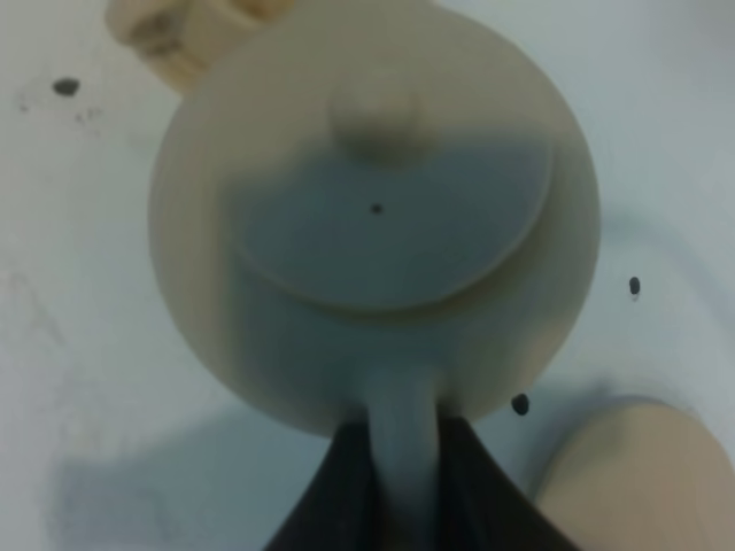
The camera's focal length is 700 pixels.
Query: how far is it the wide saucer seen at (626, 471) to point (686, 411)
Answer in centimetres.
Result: 6.8 centimetres.
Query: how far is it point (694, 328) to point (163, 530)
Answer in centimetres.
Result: 24.0 centimetres.
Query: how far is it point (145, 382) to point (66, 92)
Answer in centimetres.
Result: 8.9 centimetres.
